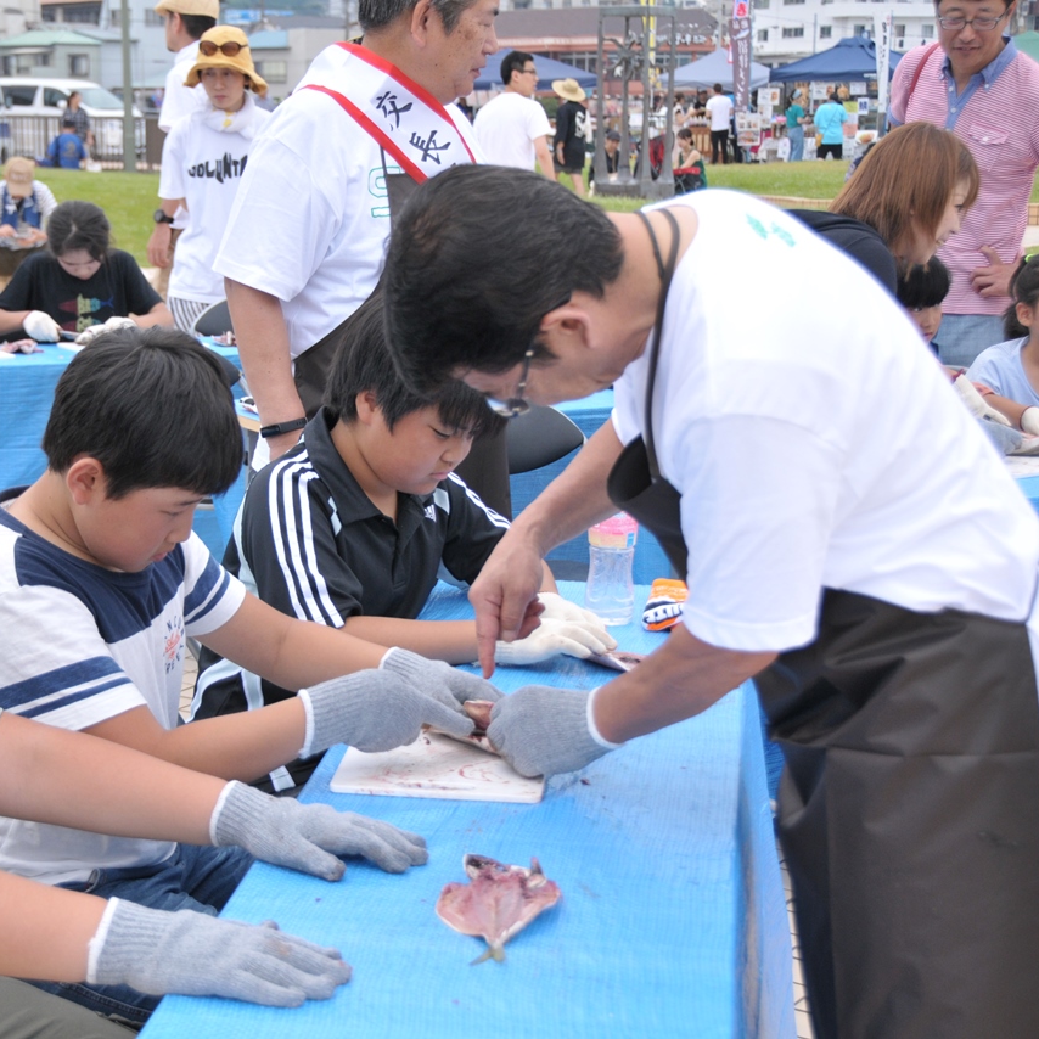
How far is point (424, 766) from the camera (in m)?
1.612
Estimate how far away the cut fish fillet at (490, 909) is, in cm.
127.7
